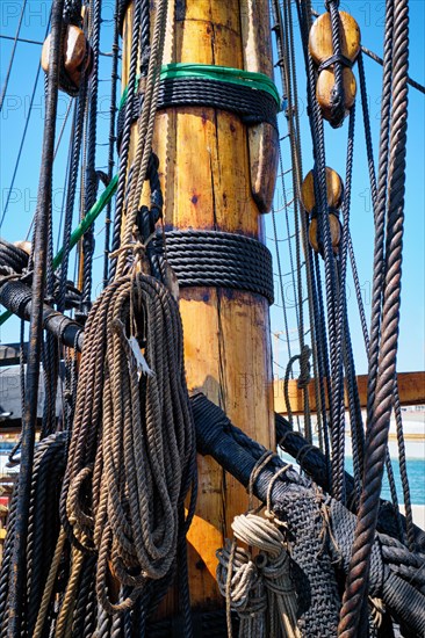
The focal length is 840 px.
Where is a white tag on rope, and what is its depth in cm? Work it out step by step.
Pixel: (139, 359)
Edge pixels: (130, 336), (148, 376)
Size in the image = sqrt((148 - 130)^2 + (376 - 336)^2) = 44 px
Physical size ≈ 10.9 cm
Depth = focal length * physical size / size in the image = 840 * 10.9 / 44 = 208.1 cm
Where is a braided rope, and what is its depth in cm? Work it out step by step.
Pixel: (129, 440)
Edge pixels: (124, 609), (136, 275)
Size in the image = sqrt((136 - 124)^2 + (609 - 275)^2) = 334 px
Physical size ≈ 86.4 cm
Depth = focal length * physical size / size in the image = 840 * 86.4 / 334 = 217.3 cm
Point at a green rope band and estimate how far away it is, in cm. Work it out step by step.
Pixel: (215, 75)
Edge pixels: (137, 75), (273, 81)
Size in the image = sqrt((273 - 137)^2 + (81 - 75)^2) = 136 px
Physical size ≈ 45.0 cm
Depth = focal length * physical size / size in the image = 840 * 45.0 / 136 = 277.9 cm
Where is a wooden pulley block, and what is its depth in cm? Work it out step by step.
Pixel: (71, 55)
Edge pixels: (66, 91), (71, 24)
Size in the image = sqrt((71 - 66)^2 + (91 - 24)^2) = 67 px
Physical size ≈ 24.0 cm
Depth = focal length * physical size / size in the image = 840 * 24.0 / 67 = 300.9 cm
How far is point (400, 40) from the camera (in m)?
1.888
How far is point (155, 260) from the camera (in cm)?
233.5
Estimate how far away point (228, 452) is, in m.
2.384
